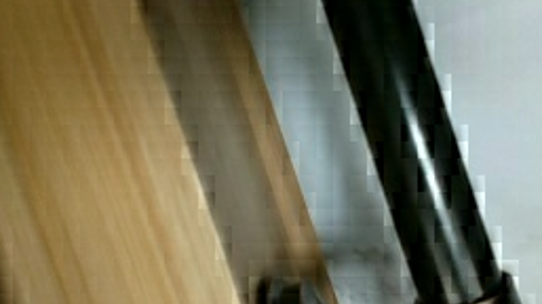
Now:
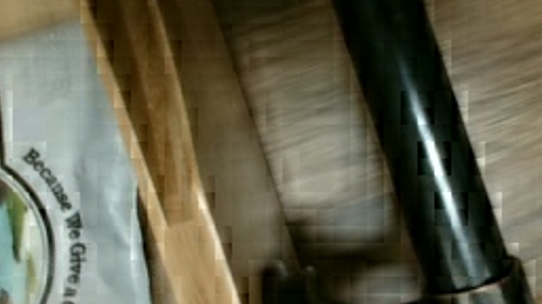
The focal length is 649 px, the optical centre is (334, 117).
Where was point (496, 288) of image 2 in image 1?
moved
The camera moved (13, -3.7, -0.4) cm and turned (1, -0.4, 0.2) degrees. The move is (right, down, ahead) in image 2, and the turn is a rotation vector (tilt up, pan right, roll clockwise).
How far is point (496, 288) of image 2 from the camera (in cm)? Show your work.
Match in image 1: it moved, so can't triangulate
Estimated depth ≈ 15.5 cm
